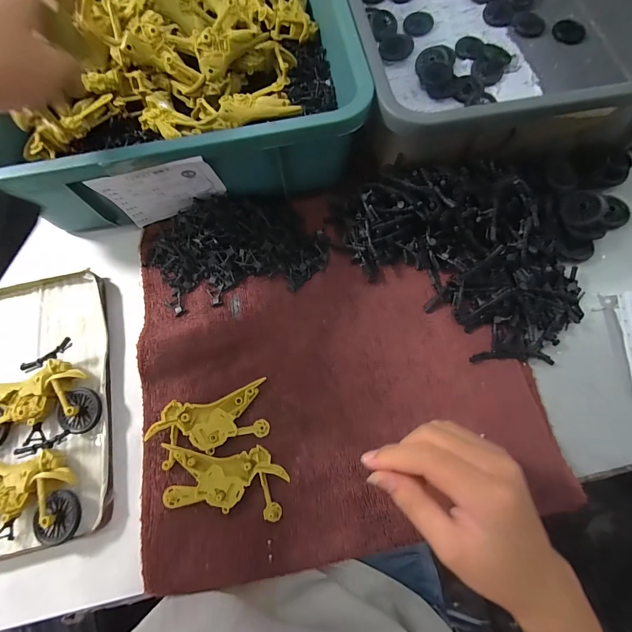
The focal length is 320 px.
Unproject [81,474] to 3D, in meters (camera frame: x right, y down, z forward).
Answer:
(-0.200, 0.135, 0.276)

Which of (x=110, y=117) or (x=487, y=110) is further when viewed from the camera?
(x=110, y=117)

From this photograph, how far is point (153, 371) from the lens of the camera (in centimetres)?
29.3

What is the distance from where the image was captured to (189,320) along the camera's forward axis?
31.8 cm

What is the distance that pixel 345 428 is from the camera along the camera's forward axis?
0.284 metres

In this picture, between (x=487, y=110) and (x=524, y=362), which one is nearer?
(x=487, y=110)

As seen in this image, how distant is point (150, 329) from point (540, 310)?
14.35 inches

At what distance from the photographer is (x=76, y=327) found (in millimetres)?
314

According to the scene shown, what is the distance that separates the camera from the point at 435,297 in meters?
0.314

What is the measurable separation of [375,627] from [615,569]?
0.477 meters

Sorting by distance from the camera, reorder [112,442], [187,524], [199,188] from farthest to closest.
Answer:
1. [199,188]
2. [112,442]
3. [187,524]

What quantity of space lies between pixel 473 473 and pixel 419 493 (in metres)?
0.038

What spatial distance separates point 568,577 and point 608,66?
563 mm

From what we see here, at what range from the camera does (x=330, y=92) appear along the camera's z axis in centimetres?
35.7

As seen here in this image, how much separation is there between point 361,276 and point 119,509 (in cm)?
29.6

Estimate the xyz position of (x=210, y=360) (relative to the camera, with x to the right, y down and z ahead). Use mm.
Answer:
(-97, 41, 299)

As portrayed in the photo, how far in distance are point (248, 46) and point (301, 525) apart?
0.470m

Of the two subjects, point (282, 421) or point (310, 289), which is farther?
point (310, 289)

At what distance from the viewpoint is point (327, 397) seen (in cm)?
29.3

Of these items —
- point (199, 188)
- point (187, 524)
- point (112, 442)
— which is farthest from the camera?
point (199, 188)

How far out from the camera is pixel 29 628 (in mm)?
345

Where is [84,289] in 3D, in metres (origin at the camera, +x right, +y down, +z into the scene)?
(-0.236, -0.027, 0.330)

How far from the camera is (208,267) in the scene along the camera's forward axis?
32.6 centimetres
